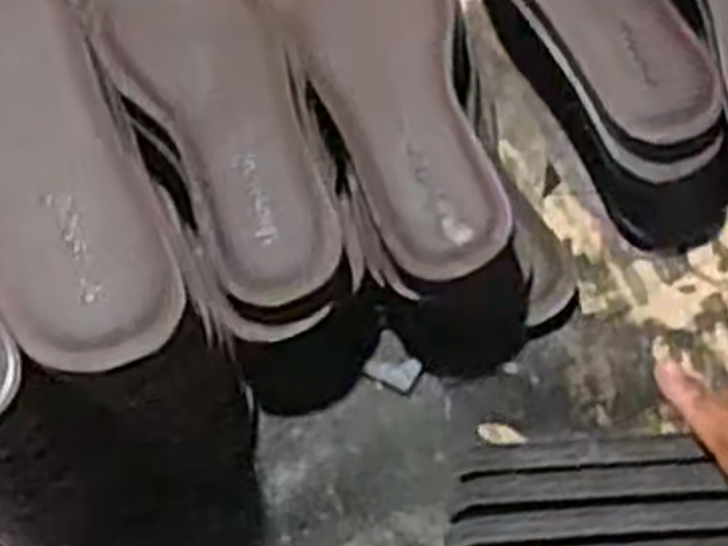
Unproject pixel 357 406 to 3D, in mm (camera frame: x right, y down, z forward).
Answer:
(-3, 70, 647)

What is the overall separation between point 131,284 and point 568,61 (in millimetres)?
273

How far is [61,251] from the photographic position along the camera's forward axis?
515 millimetres

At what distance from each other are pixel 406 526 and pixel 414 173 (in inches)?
7.11

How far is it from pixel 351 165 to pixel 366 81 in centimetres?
4.9

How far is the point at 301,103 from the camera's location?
25.18 inches

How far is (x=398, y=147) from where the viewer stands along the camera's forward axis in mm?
620

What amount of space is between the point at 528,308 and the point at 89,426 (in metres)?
0.231

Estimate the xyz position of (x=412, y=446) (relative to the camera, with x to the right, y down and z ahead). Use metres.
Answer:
(0.025, 0.091, 0.643)

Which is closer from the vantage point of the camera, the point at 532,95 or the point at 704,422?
the point at 704,422

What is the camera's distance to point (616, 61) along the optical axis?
638mm

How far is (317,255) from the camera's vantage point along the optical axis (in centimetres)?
60.6

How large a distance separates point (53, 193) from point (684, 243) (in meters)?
0.341

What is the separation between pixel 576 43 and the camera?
2.117 ft

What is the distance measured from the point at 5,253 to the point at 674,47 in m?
0.349

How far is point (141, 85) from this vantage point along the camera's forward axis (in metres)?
0.650

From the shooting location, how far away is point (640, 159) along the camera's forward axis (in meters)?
0.627

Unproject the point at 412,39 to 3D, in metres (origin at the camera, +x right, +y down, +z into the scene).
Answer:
(0.025, -0.122, 0.640)

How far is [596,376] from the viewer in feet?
2.108
